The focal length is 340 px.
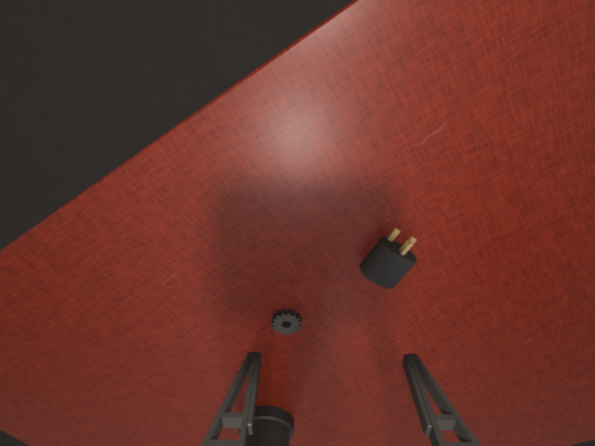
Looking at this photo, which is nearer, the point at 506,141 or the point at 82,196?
the point at 506,141

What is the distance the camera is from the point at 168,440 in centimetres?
59.4

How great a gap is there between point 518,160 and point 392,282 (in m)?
0.17

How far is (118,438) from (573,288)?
0.73 m

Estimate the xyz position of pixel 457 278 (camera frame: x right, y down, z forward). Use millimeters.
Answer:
(190, 66, 407)

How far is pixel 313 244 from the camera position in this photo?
1.266 feet

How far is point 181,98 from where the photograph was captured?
3.463 feet

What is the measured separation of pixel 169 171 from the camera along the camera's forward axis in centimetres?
34.4

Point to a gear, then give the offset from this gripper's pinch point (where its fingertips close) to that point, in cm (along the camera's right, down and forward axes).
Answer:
[286,317], offset (-2.8, 6.1, 28.3)

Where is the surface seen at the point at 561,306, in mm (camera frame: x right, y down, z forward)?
(328, 104, 427)

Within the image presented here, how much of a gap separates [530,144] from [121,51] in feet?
3.53

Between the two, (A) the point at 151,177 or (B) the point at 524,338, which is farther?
(B) the point at 524,338

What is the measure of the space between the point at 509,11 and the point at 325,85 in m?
0.15

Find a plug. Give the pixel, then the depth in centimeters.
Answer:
(389, 260), 35.6 centimeters

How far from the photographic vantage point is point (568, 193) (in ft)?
1.15

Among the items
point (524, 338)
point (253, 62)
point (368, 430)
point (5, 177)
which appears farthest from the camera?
point (5, 177)

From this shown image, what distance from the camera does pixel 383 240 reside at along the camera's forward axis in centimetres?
36.4

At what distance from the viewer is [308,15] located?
941mm

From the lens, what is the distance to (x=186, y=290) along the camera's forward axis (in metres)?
0.42
